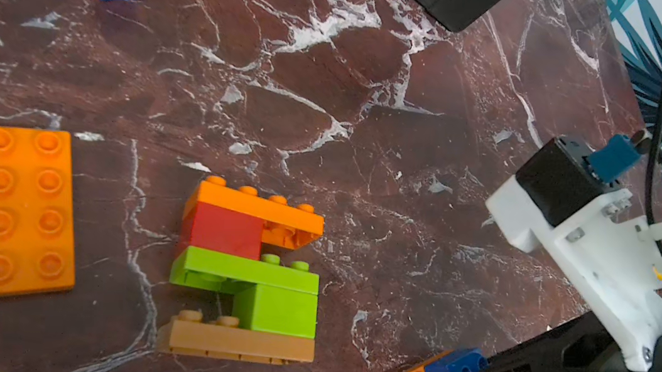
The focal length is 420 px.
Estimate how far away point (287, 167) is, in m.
0.255
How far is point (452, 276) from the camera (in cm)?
30.5
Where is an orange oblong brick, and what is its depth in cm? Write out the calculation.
Position in the image: (291, 223)
Endpoints: (193, 195), (321, 234)
Size in pixels = √((321 - 193)² + (234 - 195)²) = 134 px
True size ≈ 6.4 cm
Depth = focal length × true size / size in pixels = 420 × 6.4 / 134 = 20.1 cm
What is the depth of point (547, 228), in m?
0.189
